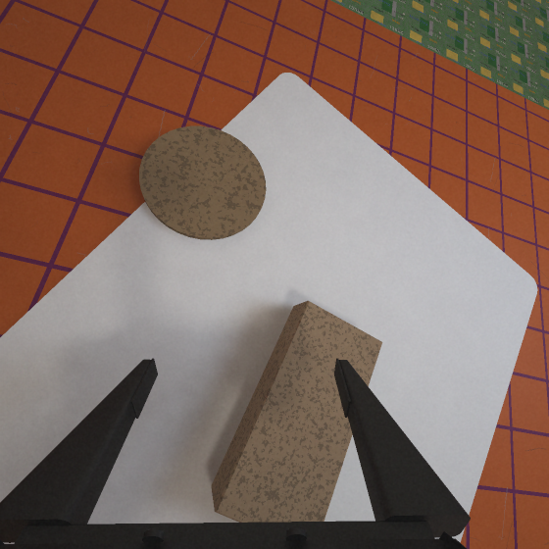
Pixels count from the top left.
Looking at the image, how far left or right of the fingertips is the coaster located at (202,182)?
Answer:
From here, 3.7 cm left.
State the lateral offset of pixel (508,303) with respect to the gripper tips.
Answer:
For pixel (508,303): 23.1 cm right.
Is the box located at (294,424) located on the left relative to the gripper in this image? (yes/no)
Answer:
no
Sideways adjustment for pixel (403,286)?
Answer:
12.2 cm right to line up with pixel (403,286).
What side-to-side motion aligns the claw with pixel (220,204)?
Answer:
2.5 cm left, approximately.
